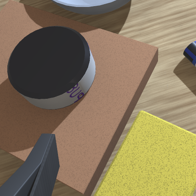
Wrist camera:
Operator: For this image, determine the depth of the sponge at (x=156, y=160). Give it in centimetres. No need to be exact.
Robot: 22 cm.
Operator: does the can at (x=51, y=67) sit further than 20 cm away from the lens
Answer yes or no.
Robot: Yes.
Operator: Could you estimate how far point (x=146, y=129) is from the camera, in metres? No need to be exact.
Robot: 0.23 m.
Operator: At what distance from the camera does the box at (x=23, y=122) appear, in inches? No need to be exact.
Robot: 11 in.
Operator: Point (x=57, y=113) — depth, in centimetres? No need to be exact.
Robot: 26 cm.
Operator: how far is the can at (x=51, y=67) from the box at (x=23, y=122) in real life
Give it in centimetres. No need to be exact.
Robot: 7 cm.
